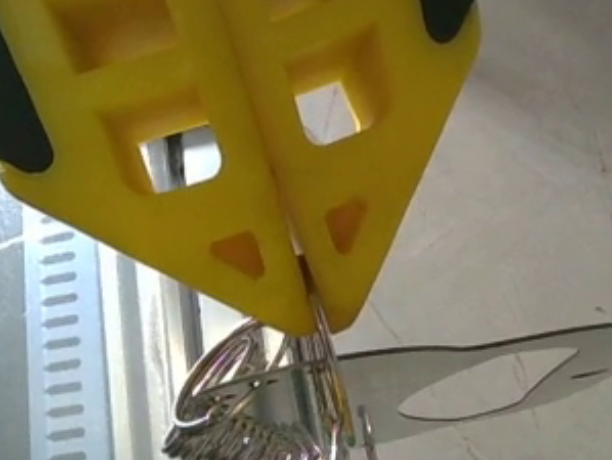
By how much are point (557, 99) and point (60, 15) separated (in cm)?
33.7

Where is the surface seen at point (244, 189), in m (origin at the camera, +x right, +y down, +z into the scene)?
(-0.007, -0.004, 0.088)

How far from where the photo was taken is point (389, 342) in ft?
1.200

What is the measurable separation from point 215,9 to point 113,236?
26mm

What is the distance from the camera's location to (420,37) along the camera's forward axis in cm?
8.6

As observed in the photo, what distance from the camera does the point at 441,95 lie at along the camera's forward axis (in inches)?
3.48

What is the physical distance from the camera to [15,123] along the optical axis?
0.082 metres

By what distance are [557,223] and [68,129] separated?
1.037ft

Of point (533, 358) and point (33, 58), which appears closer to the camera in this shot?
point (33, 58)

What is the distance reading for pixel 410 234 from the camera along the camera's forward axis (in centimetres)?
37.7

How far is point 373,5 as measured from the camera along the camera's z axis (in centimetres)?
8.5

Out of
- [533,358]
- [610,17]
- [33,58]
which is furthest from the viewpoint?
[610,17]

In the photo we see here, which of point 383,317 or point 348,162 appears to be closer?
point 348,162

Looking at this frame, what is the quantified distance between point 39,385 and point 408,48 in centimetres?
34.6

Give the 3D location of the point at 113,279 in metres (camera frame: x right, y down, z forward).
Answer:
(-0.094, 0.024, 0.397)

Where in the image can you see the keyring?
[258, 407]

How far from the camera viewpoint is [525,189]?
374 mm

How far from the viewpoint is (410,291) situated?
0.370m
